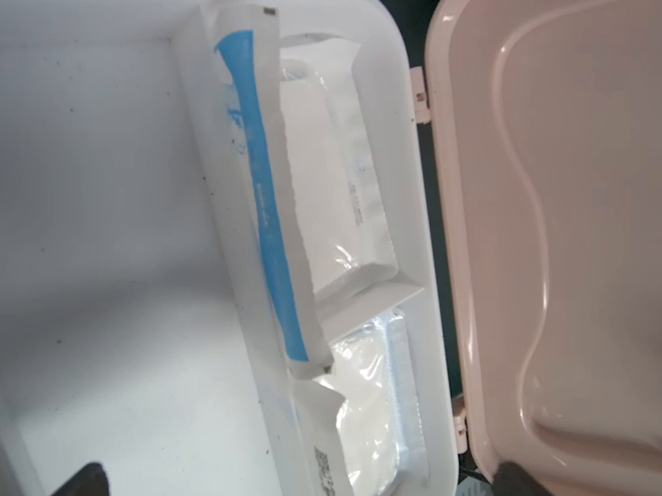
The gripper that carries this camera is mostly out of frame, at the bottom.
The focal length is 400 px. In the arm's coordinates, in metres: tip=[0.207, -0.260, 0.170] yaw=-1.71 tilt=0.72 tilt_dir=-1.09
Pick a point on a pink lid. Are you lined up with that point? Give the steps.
Pink lid: pixel (657, 117)
Spot straight below the gripper: (213, 417)
Error right in the picture ≈ 0.154 m
Error up in the picture ≈ 0.100 m
Picture right, in the arm's axes = (cos(yaw), sin(yaw)) = (cos(-1.71), sin(-1.71)) = (-0.139, -0.990)
Picture up, in the arm's axes = (-sin(yaw), cos(yaw)) = (0.990, -0.139)
Move = error right × picture right + error up × picture up = 0.154 × (-0.139, -0.990) + 0.100 × (0.990, -0.139) = (0.078, -0.166) m
New position = tip + move = (0.207, -0.260) + (0.078, -0.166) = (0.285, -0.426) m
Length of the move = √(0.078² + (-0.166)²) = 0.183 m
Lined up (within 0.02 m)? 0.183 ≥ 0.02, so no
